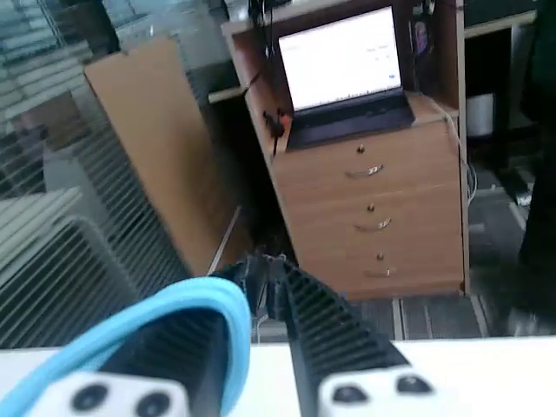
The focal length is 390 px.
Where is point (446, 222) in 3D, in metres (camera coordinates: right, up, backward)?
(0.513, -0.045, -1.259)

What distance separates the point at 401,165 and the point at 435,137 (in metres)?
0.12

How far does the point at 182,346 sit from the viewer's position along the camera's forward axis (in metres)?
0.09

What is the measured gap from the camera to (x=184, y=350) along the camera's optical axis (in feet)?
0.30

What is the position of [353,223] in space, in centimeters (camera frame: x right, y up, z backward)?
(22.0, -4.9, -128.7)

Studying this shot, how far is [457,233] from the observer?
128.0 centimetres

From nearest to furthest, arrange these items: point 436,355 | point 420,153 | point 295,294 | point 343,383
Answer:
point 343,383
point 295,294
point 436,355
point 420,153

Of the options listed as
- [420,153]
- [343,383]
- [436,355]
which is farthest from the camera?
[420,153]

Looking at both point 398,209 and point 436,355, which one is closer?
point 436,355

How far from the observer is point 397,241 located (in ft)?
4.28

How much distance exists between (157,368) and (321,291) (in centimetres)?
4.8

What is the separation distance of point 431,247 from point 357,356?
1.31 m

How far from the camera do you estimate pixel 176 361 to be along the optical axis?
0.284ft

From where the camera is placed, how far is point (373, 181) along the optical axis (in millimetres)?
1199

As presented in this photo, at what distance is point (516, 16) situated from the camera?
133.4 centimetres

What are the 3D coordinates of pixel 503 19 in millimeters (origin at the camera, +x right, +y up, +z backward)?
(744, 649, -1343)

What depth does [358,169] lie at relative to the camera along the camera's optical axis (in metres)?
1.18

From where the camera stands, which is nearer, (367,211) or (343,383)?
(343,383)

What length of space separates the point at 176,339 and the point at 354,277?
1361 mm

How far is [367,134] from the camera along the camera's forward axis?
1129 millimetres

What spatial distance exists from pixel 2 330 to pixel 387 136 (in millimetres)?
1033

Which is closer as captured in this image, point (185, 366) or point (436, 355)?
point (185, 366)
